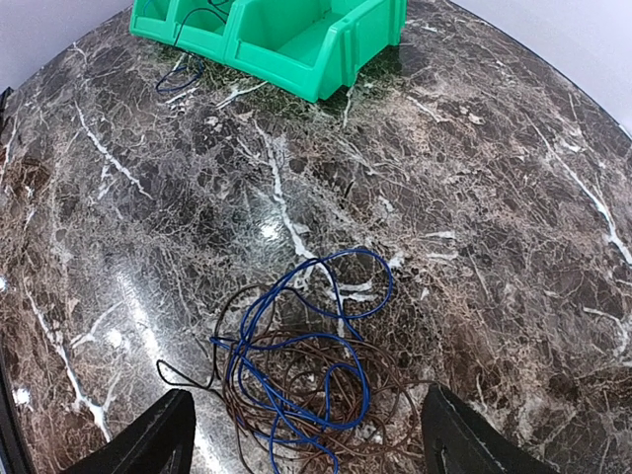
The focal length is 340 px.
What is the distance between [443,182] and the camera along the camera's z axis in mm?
256

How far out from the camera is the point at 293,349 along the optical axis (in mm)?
218

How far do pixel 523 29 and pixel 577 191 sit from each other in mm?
259

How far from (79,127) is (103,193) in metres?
0.14

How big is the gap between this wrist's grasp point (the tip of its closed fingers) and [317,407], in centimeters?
12.3

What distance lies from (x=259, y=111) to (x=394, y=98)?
5.18 inches

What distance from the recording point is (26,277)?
27.7 cm

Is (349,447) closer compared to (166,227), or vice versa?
(349,447)

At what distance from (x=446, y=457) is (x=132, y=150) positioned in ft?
1.20

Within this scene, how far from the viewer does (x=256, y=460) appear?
0.627 ft

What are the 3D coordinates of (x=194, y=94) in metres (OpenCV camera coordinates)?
(-0.126, -0.160, 0.342)

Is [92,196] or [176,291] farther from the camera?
[92,196]

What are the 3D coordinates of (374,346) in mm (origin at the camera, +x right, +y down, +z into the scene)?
(45, 71, 213)

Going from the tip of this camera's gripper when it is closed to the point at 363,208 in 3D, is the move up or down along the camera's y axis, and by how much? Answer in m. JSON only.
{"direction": "up", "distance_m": 0.074}

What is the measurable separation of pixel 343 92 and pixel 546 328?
0.896 feet

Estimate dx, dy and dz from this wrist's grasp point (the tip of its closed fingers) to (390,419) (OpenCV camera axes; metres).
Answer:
(0.053, 0.064, 0.098)

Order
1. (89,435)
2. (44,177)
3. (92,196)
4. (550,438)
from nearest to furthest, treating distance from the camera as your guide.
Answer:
(550,438)
(89,435)
(92,196)
(44,177)

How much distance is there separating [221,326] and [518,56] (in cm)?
42.7

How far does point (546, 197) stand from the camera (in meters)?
0.24

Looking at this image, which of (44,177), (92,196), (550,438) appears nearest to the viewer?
(550,438)

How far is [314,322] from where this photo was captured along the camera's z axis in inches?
8.90

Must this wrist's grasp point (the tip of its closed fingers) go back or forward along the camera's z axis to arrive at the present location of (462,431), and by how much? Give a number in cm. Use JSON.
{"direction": "back", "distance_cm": 2.7}

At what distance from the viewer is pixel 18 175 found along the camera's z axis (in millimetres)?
350

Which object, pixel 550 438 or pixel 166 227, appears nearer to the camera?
pixel 550 438

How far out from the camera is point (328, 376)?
7.11 inches

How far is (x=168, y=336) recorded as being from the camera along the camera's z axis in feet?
0.77

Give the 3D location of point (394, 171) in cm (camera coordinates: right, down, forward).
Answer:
(7.1, -5.4, 26.5)
